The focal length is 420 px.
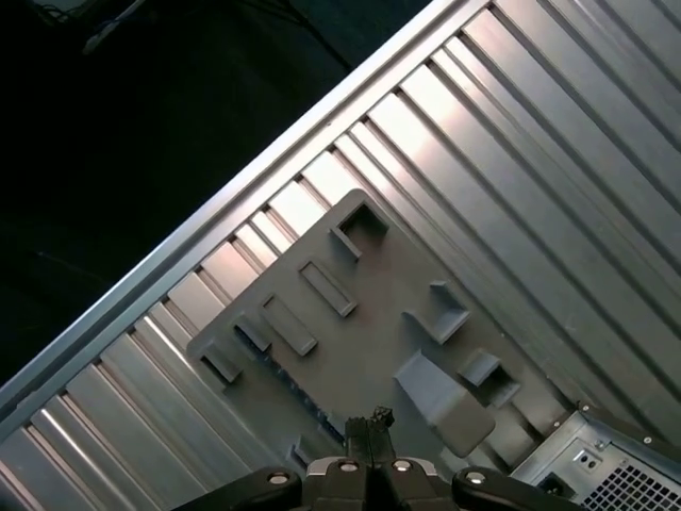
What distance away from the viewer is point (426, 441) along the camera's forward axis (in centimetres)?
36.1

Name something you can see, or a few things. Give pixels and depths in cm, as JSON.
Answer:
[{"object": "holder", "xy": [372, 309], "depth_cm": 36.3}]

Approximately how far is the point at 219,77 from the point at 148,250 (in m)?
0.537

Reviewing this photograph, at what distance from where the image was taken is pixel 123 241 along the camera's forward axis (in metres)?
1.183

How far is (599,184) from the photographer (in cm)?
37.6

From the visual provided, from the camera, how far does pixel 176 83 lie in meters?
1.204

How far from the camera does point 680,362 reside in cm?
37.1

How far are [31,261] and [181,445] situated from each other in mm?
1108

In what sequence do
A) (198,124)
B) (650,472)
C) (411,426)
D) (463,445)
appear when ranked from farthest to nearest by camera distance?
(198,124)
(411,426)
(650,472)
(463,445)

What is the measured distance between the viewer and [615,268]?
374mm

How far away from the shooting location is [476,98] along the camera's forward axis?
0.379m

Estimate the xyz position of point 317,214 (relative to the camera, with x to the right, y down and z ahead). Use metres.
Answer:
(-0.019, -0.041, 0.374)

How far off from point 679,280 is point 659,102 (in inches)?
6.35

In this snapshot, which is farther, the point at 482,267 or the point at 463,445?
the point at 482,267

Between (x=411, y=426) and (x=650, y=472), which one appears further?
(x=411, y=426)

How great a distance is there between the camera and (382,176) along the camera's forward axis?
1.233 ft

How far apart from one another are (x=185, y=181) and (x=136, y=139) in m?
0.186

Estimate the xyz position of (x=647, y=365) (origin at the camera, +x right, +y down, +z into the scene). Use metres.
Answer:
(0.275, 0.093, 0.371)
